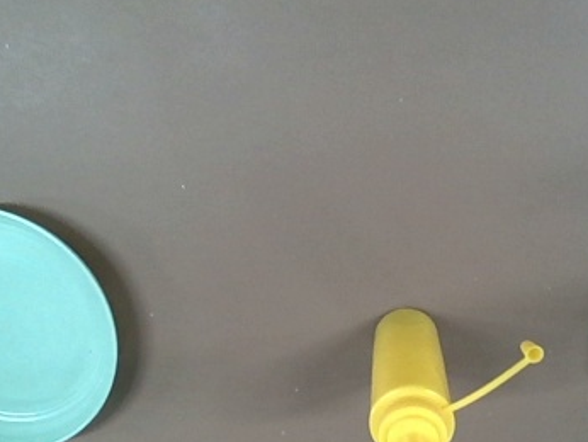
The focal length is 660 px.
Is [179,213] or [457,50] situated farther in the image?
[179,213]

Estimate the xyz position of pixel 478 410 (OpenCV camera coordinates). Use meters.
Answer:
(0.143, 0.147, 0.490)

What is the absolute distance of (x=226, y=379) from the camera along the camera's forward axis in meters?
0.51

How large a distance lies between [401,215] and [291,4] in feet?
0.52

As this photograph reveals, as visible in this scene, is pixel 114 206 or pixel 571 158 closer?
pixel 571 158

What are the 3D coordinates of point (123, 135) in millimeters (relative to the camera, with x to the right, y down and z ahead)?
(-119, -59, 481)

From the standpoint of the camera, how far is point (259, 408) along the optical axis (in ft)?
1.68

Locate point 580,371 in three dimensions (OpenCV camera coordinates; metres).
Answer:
(0.217, 0.113, 0.475)

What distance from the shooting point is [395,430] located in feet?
1.12

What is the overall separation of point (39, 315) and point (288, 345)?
19.1cm

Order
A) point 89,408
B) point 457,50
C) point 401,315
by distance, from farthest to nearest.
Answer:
point 89,408 → point 401,315 → point 457,50

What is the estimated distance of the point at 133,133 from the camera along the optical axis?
1.573 ft

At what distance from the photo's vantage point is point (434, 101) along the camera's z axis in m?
0.45

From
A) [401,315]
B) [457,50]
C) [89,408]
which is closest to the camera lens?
[457,50]

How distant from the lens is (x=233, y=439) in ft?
1.71

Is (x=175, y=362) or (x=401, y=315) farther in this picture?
(x=175, y=362)

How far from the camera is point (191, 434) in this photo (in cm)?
52.5

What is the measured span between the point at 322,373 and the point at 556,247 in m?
0.20

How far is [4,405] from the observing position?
0.53 meters

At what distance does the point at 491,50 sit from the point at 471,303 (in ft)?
0.58

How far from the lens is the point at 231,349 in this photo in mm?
504

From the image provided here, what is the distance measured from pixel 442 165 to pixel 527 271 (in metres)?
0.10

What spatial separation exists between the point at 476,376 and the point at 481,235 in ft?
0.36
